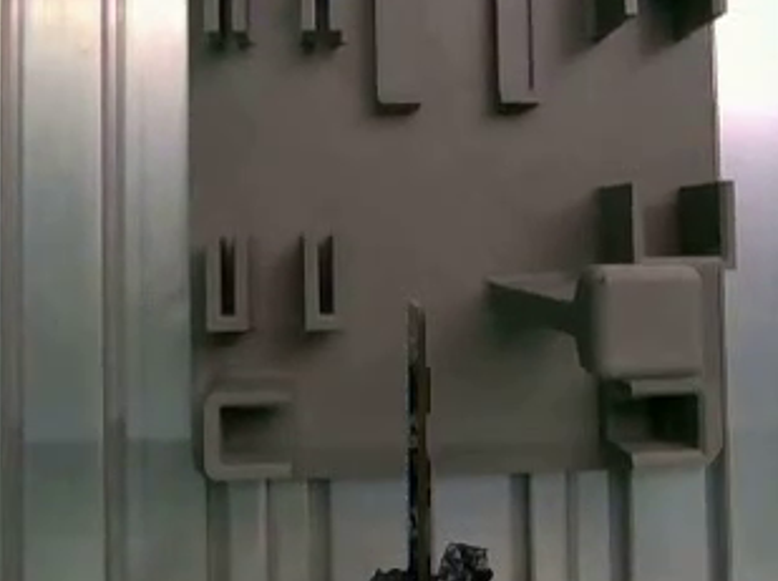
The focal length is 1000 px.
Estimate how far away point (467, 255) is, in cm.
38.8
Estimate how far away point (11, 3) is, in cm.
39.0
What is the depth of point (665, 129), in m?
0.394
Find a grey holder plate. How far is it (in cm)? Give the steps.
Pixel: (456, 121)
Endpoints: (192, 201), (728, 201)
Apparent size = 728 − 192 = 536 px
Real size ≈ 19.9 cm
Distance from the camera = focal length × real size / apparent size = 1000 × 19.9 / 536 = 37.1 cm
